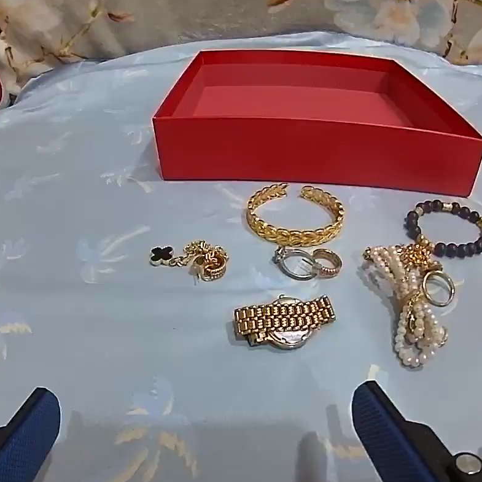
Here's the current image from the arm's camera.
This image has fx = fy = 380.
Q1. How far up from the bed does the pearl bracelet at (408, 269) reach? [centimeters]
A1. 1.6 cm

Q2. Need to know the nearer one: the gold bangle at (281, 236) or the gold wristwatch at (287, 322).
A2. the gold wristwatch

